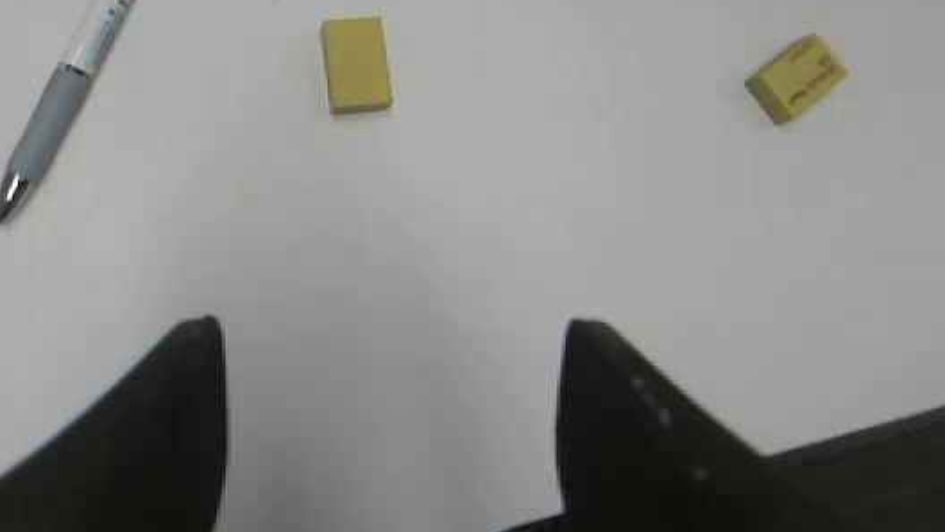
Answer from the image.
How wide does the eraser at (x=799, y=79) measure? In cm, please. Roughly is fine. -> 2 centimetres
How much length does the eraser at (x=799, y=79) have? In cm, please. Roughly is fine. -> 3 centimetres
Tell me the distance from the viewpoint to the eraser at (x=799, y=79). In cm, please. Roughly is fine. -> 33 centimetres
